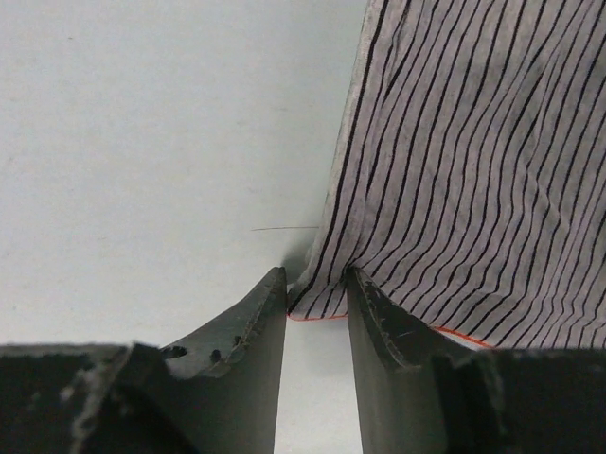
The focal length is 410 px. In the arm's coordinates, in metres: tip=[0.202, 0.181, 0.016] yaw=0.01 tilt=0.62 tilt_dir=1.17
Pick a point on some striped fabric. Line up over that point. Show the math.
Striped fabric: pixel (527, 134)
Going straight down, the gripper lands at: (315, 274)
Error right in the picture ≈ 0.078 m
Error up in the picture ≈ 0.049 m
Picture right, in the arm's axes = (cos(yaw), sin(yaw)) = (cos(0.01), sin(0.01)) = (1.000, 0.010)
Picture up, in the arm's axes = (-sin(yaw), cos(yaw)) = (-0.010, 1.000)
Move = error right · picture right + error up · picture up = 0.078 · (1.000, 0.010) + 0.049 · (-0.010, 1.000) = (0.078, 0.050) m
New position = tip + move = (0.202, 0.181) + (0.078, 0.050) = (0.280, 0.231) m
Distance to move = √(0.078² + 0.050²) = 0.093 m
Lined up already (within 0.02 m)? 0.093 ≥ 0.02, so no
